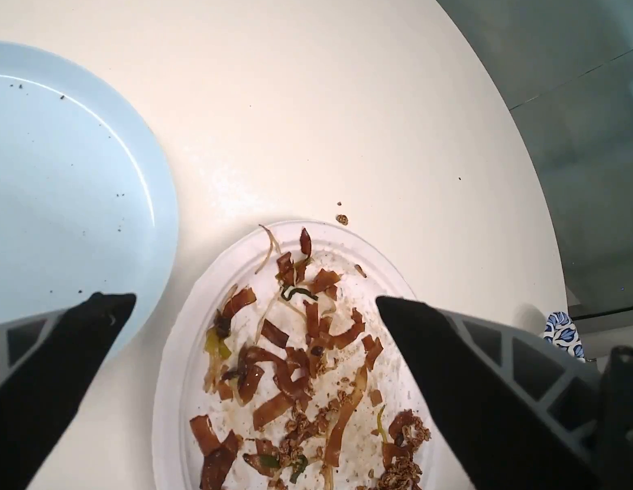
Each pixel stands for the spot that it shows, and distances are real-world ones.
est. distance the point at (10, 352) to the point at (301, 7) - 43.5 centimetres
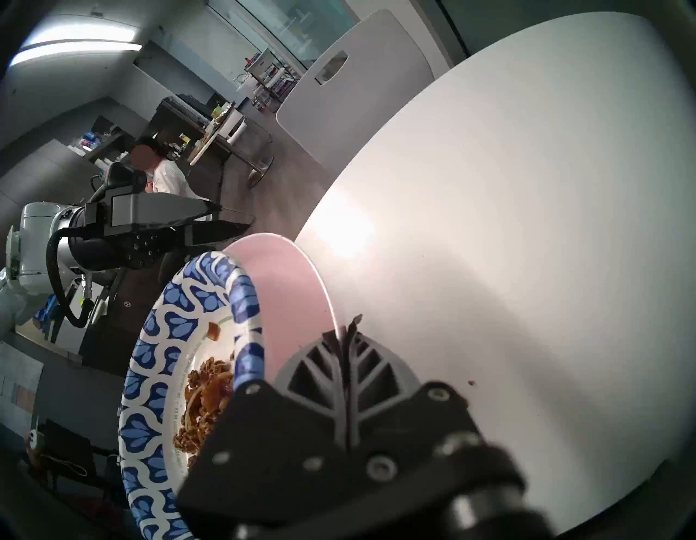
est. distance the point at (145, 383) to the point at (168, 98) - 598.6 centimetres
